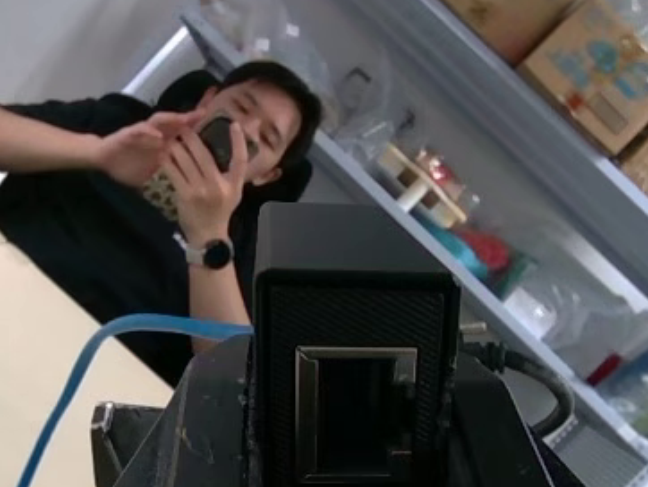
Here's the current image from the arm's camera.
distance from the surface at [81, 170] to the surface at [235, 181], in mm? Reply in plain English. From the surface at [81, 170] to the surface at [235, 181] it is 267mm.
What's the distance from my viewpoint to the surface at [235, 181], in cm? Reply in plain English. From the viewpoint of this photo, the surface at [235, 181] is 86.0cm away.
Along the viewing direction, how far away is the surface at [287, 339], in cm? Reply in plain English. The z-distance from the camera to the surface at [287, 339] is 7.1cm.
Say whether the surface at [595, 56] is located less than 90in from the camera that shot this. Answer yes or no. yes
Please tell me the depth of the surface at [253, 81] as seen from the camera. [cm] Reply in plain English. Looking through the camera, the surface at [253, 81] is about 116.4cm away.
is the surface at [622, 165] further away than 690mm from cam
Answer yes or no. yes
